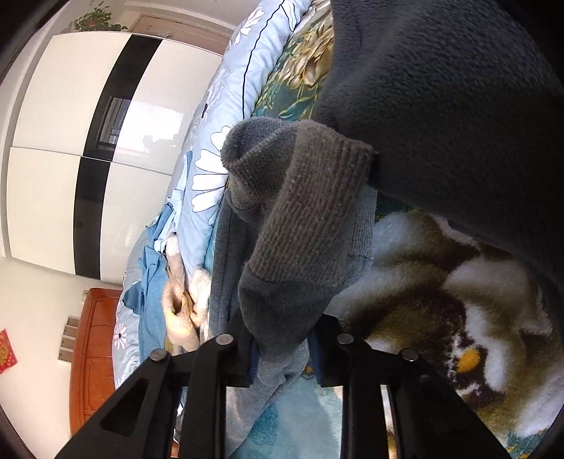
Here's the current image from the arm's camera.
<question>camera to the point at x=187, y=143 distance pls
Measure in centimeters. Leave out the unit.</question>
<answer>87.9</answer>
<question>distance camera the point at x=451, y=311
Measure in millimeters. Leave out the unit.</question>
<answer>69</answer>
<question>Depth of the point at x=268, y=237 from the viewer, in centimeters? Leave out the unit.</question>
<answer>6.7</answer>
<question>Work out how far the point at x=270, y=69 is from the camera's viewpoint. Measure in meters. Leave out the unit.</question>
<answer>0.270</answer>
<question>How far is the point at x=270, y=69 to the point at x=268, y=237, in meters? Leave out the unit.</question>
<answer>0.349</answer>
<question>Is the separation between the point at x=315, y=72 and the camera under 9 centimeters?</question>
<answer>no</answer>
